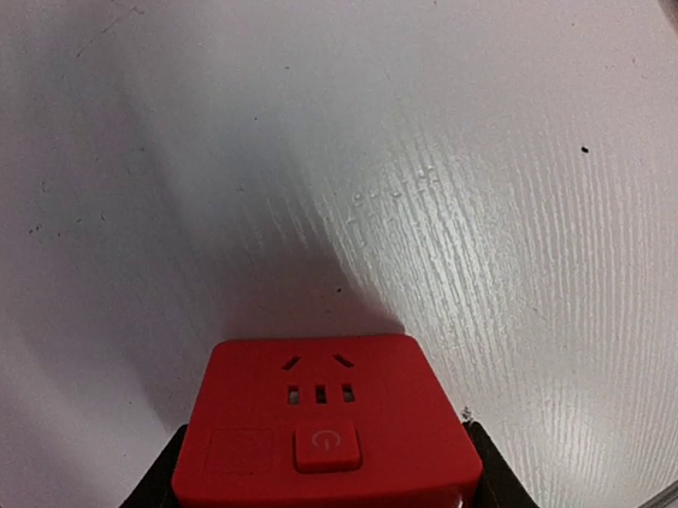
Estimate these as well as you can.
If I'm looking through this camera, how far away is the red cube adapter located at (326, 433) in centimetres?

7.5

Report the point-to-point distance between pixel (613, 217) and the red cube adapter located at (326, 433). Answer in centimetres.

11.6

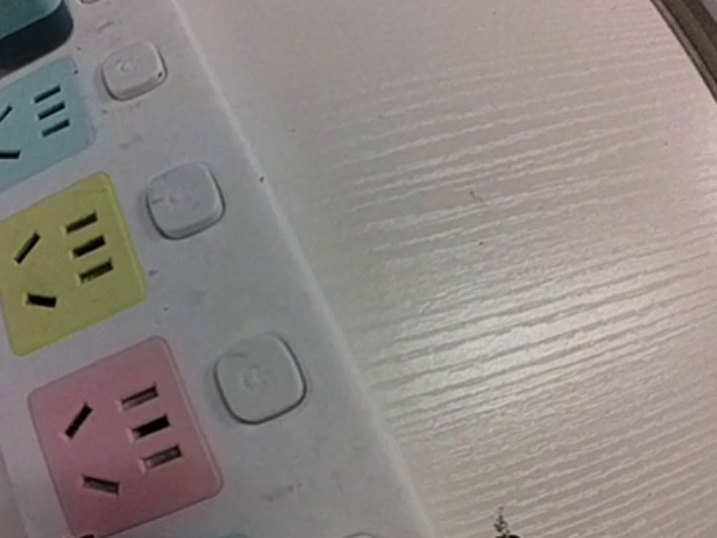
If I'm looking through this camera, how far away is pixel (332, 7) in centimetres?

17.4

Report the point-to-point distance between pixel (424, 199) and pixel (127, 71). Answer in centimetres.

8.8

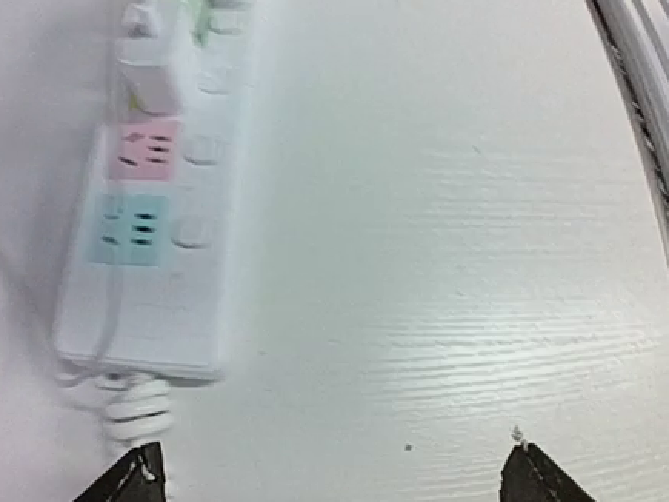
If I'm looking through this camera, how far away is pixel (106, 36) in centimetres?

30.2

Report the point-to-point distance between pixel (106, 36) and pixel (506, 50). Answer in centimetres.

26.1

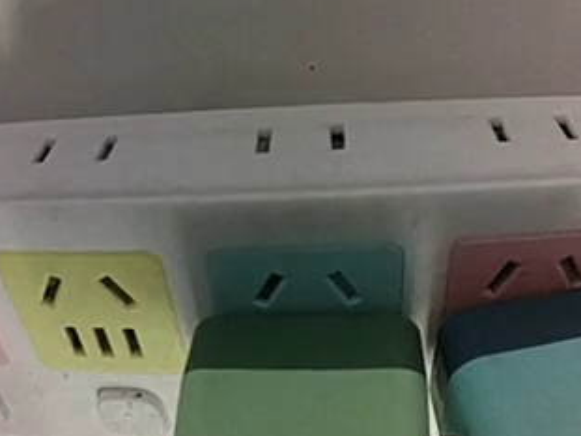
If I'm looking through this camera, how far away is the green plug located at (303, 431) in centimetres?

9.3

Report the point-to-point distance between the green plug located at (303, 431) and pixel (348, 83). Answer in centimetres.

7.8

